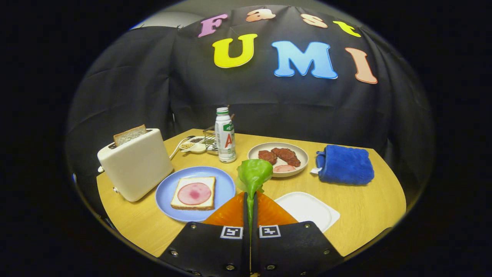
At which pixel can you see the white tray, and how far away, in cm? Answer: (307, 209), 21 centimetres
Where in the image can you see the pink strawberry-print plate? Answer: I don't see a pink strawberry-print plate.
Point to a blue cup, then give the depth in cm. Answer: This image doesn't seem to have a blue cup in it.
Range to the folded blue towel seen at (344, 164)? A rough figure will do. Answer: Approximately 27 centimetres.
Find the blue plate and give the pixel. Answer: (165, 192)
